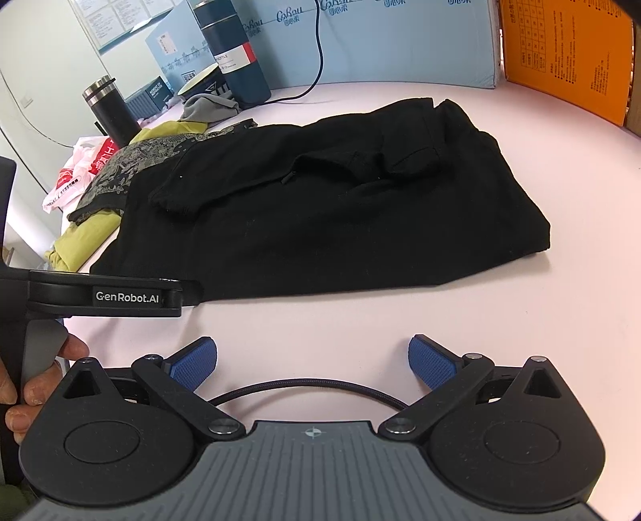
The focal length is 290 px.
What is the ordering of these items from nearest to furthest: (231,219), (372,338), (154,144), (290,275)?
(372,338), (290,275), (231,219), (154,144)

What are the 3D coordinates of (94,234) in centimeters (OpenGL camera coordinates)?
(-30.2, 4.5, -33.8)

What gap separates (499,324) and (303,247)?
5.36 inches

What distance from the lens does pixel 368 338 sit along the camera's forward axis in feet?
0.528

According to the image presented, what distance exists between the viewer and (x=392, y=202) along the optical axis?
0.203 metres

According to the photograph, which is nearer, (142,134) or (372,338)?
(372,338)

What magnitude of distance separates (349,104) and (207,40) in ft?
0.918

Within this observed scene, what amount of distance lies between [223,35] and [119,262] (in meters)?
0.395

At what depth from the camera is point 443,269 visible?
166 millimetres

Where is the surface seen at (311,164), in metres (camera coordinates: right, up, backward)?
(0.001, 0.089, -0.249)

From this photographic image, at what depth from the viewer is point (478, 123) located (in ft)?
0.849

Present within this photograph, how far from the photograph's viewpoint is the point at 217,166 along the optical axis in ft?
0.961

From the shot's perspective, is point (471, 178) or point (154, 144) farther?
point (154, 144)

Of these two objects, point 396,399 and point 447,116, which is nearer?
point 396,399

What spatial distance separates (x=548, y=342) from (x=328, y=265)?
146mm

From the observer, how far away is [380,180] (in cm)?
21.1

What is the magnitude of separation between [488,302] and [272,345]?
0.430 ft

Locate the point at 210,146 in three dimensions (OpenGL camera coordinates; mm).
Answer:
(-115, 139, -314)

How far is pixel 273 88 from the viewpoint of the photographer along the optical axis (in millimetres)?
500

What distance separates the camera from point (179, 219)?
0.897 ft

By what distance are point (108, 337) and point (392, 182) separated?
27.8 centimetres

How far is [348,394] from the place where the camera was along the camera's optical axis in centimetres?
14.5

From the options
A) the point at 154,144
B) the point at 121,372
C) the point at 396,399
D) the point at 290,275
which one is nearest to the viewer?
the point at 121,372
